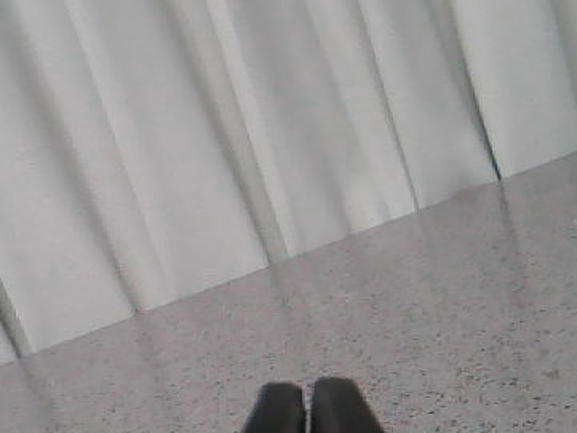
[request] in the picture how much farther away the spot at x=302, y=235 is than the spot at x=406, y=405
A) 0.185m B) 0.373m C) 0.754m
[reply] B
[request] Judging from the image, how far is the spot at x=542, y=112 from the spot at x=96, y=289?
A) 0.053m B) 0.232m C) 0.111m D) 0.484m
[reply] D
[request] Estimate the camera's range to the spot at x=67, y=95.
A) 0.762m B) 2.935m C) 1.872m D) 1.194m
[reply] A
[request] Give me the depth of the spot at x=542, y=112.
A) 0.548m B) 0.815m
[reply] B
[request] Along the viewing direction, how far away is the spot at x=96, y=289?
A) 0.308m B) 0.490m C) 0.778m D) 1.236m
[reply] C
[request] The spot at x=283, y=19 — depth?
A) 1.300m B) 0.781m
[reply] B
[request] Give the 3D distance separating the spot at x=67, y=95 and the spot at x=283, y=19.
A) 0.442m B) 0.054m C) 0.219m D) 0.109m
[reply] C
